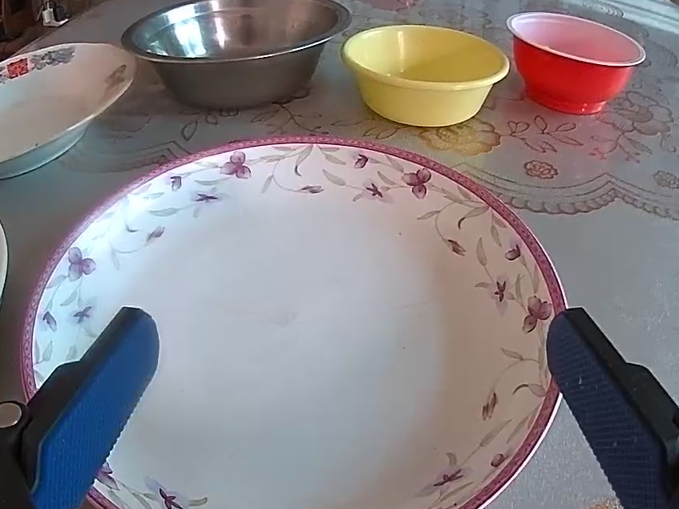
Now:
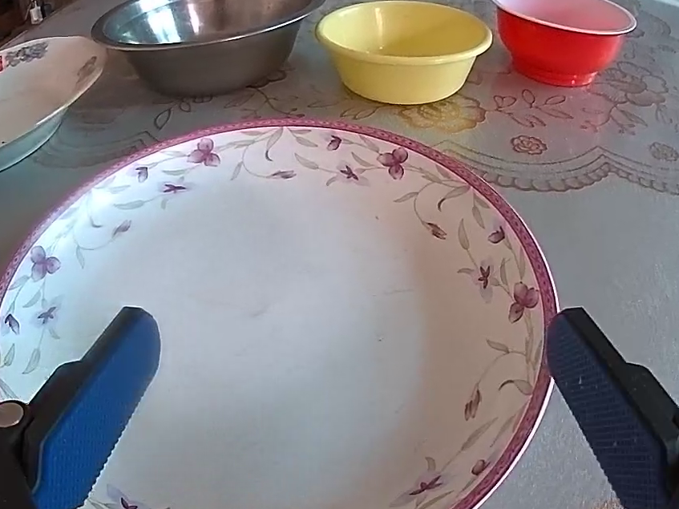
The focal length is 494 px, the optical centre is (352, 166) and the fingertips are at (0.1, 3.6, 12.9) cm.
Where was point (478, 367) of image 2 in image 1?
[494, 373]
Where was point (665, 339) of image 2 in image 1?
[663, 352]
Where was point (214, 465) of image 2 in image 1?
[248, 458]
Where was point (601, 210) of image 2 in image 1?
[607, 232]
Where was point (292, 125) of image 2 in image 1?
[320, 143]
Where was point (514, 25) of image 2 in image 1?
[529, 53]
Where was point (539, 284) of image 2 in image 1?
[551, 298]
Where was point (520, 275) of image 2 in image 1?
[534, 290]
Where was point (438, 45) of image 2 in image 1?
[457, 71]
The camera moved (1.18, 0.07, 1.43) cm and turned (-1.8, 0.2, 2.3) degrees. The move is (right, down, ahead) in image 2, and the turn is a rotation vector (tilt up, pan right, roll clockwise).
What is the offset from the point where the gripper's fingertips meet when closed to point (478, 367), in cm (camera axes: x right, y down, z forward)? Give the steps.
Same point in image 1: (494, 373)
Lens distortion: too large to triangulate
Depth ≈ 15.2 cm
Right of the camera ≈ 4.2 cm
Down from the camera ≈ 6.7 cm
From the fingertips = (right, down, depth) − fingertips = (4.2, 6.7, 15.2) − (0.1, 3.6, 12.9) = (4.1, 3.1, 2.3) cm
Between the fingers? no
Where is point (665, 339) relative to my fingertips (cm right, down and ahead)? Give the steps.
Same point in image 1: (663, 352)
Lens distortion: too large to triangulate
Depth ≈ 16.1 cm
Right of the camera ≈ 12.7 cm
Down from the camera ≈ 7.0 cm
From the fingertips = (right, down, depth) − fingertips = (12.7, 7.0, 16.1) − (0.1, 3.6, 12.9) = (12.6, 3.4, 3.2) cm
Between the fingers? no
